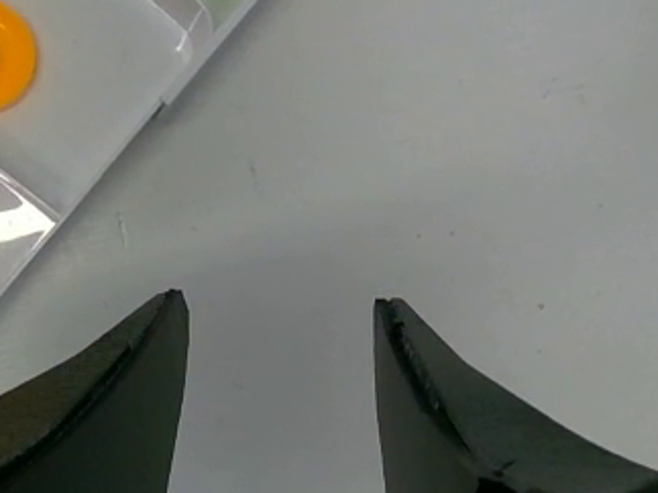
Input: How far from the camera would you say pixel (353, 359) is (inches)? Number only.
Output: 14.8
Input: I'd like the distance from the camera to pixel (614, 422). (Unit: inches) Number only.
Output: 16.6
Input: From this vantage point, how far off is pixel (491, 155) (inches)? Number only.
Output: 15.9
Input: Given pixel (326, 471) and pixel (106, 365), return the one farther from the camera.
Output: pixel (326, 471)
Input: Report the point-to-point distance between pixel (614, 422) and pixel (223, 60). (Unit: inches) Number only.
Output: 10.7
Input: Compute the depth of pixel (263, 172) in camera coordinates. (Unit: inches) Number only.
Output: 14.4
